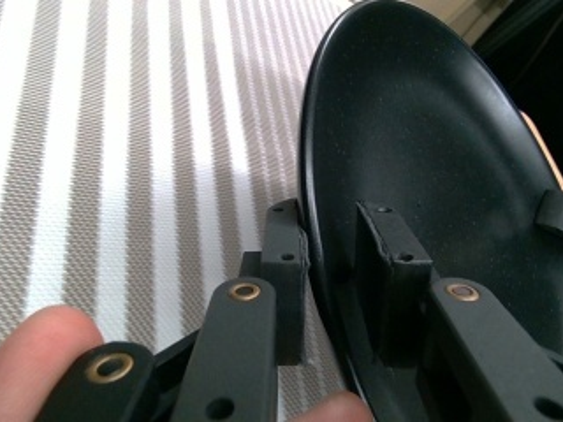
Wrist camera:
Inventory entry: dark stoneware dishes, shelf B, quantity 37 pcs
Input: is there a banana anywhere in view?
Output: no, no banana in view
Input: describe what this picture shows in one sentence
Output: A black gripper holds the rim of a dark, round, plate-like dish tilted on its edge beside a grey and white striped woven surface, with a person's fingertips visible at the bottom.
Input: Does the point at (555, 120) lie farther from the camera than the held pan located at (433, 150)? Format: JSON
Output: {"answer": true}
Input: Is the point at (409, 127) nearer the camera than the point at (159, 313) is? Format: JSON
Output: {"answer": false}
Input: For my depth test, please say which of the point at (282, 95) and the point at (417, 120) is the farther object. Format: JSON
Output: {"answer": "point at (282, 95)"}
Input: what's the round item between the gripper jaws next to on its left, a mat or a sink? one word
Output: mat
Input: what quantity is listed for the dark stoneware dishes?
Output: 37 pcs
